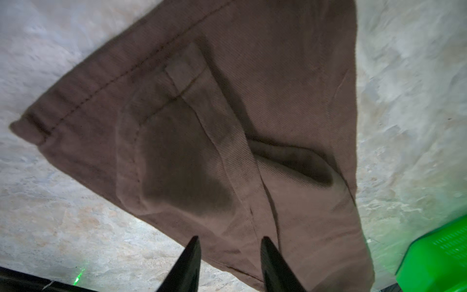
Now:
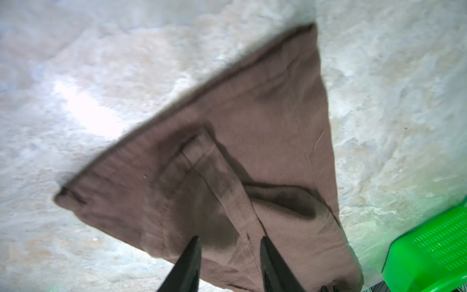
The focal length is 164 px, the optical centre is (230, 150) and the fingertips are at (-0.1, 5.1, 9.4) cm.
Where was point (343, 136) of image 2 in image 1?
[386, 123]
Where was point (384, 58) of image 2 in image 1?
[443, 40]
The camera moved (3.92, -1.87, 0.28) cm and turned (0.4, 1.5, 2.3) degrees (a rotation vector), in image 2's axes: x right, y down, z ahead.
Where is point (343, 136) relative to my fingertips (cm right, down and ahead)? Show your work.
In image 1: (386, 123)
Lens distortion: small
Corrected for the turn = (386, 123) rotated by (-0.4, -1.5, -2.3) degrees = (377, 119)
Parallax in x = 377 - 343 = 34 px
Pixels from centre = 377 - 230 = 147 px
Depth = (focal length * move right - pixels from centre * move ahead) / parallax = (164 * 3.92 - 147 * 0.28) / 34 = (642.88 - 41.16) / 34 = 601.72 / 34 = 17.7 cm
Right of the camera: about 12.3 cm
Down from the camera: about -1.4 cm
Offset = (right, down, depth) - fingertips = (12.3, -1.4, 17.7) - (-0.1, 5.1, 9.4) = (12.4, -6.5, 8.3) cm
Would the fingertips close on that exact spot? no
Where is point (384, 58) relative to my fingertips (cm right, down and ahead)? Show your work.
In image 1: (443, 40)
Lens distortion: small
Corrected for the turn = (443, 40) rotated by (-0.4, -1.5, -2.3) degrees = (427, 37)
Parallax in x = 427 - 384 = 43 px
Pixels from centre = 427 - 230 = 197 px
Depth = (focal length * move right - pixels from centre * move ahead) / parallax = (164 * 3.92 - 197 * 0.28) / 43 = (642.88 - 55.16) / 43 = 587.72 / 43 = 13.7 cm
Right of the camera: about 12.9 cm
Down from the camera: about -7.2 cm
Offset = (right, down, depth) - fingertips = (12.9, -7.2, 13.7) - (-0.1, 5.1, 9.4) = (13.0, -12.3, 4.3) cm
Would the fingertips close on that exact spot? no
